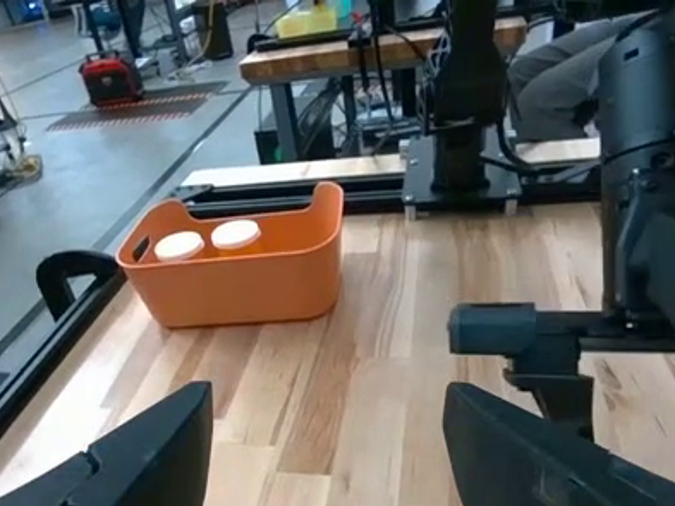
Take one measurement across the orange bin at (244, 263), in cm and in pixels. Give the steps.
Real size: about 18.7 cm
Edge pixels: (124, 272), (341, 248)
Apparent size = sqrt((341 - 124)^2 + (272 - 248)^2) = 218 px
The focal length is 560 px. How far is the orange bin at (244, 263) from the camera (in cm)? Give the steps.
Depth = focal length * real size / apparent size = 560 * 18.7 / 218 = 48.0 cm
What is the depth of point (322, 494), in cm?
34.9
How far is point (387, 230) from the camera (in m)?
0.61
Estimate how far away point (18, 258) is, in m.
2.73
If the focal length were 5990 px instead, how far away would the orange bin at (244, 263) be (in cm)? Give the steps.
Depth = focal length * real size / apparent size = 5990 * 18.7 / 218 = 513.8 cm
